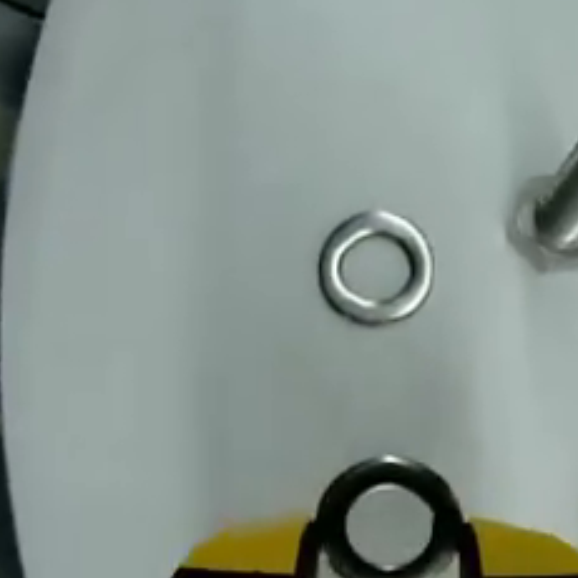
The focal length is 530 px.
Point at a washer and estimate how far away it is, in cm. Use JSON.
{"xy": [375, 224], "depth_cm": 17.1}
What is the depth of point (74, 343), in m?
0.172
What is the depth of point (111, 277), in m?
0.175
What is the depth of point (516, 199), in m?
0.170
